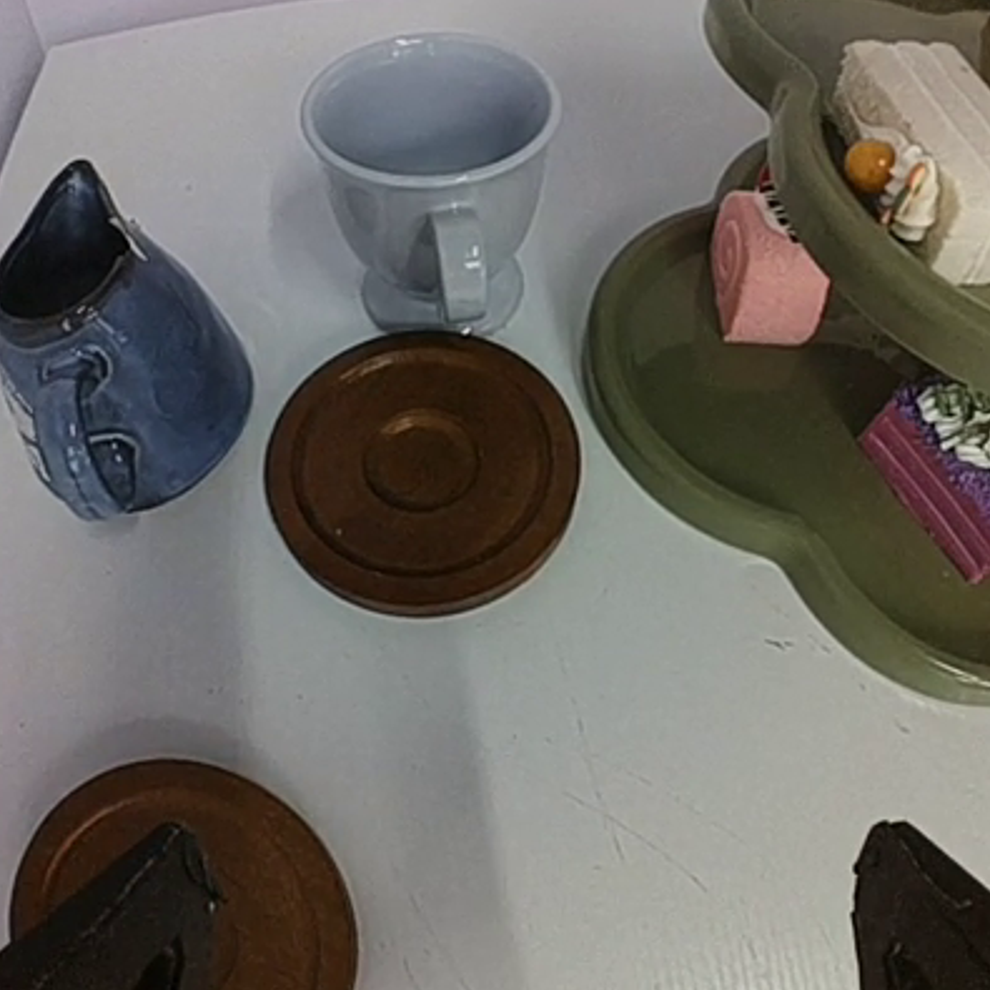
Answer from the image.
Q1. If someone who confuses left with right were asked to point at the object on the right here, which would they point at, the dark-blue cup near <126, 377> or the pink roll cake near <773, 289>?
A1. the dark-blue cup

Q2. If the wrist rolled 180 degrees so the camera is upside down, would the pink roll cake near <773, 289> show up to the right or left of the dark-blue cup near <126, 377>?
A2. left

